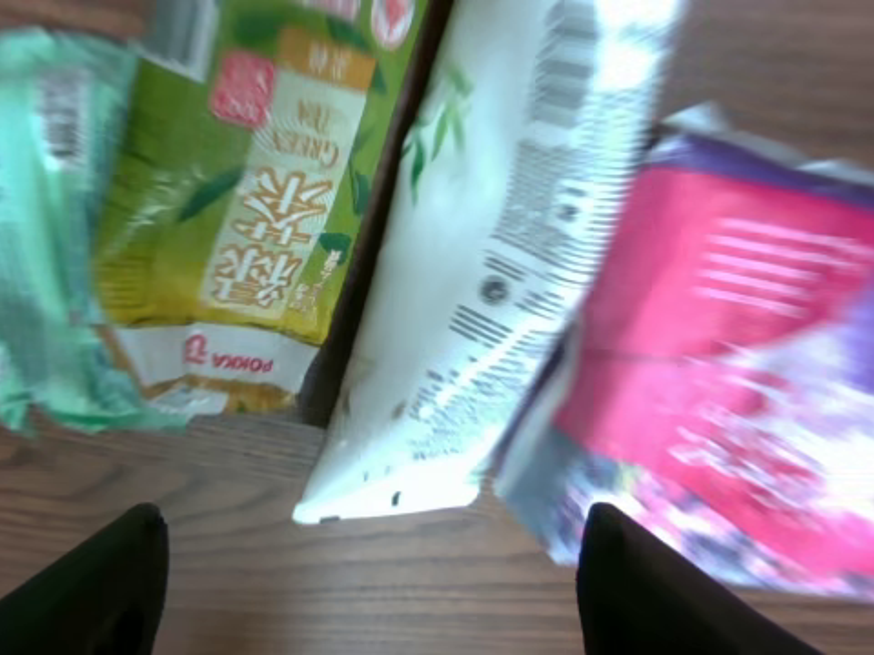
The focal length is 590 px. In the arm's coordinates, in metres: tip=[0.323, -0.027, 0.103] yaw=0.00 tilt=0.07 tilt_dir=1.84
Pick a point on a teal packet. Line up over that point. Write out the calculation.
Teal packet: pixel (2, 102)
Where the gripper would land: (365, 326)
Offset right in the image ≈ -0.101 m
Offset up in the image ≈ 0.063 m
Image right, in the arm's axes = (cos(yaw), sin(yaw)) = (cos(0.00), sin(0.00)) = (1.000, 0.000)
Image up, in the arm's axes = (-sin(yaw), cos(yaw)) = (0.000, 1.000)
Move = offset right × image right + offset up × image up = -0.101 × (1.000, 0.000) + 0.063 × (0.000, 1.000) = (-0.101, 0.063) m
Goal = tip + move = (0.323, -0.027) + (-0.101, 0.063) = (0.222, 0.036) m
Length of the move = √((-0.101)² + 0.063²) = 0.119 m
Lined up before moving (within 0.02 m)? 0.119 ≥ 0.02, so no
